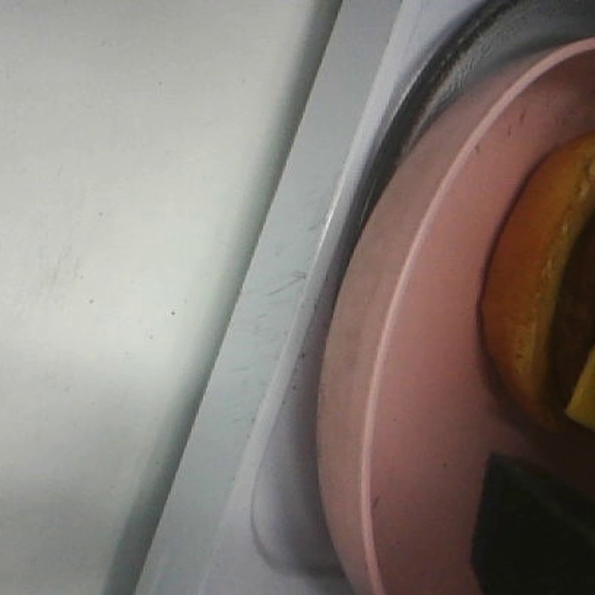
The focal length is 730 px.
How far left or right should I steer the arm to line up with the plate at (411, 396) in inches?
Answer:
right 2.4 inches
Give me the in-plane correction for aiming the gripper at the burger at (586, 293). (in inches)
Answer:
right 4.3 inches, up 0.0 inches
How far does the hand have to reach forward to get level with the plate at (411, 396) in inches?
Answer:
4.7 inches
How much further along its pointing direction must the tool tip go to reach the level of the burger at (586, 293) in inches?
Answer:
4.3 inches
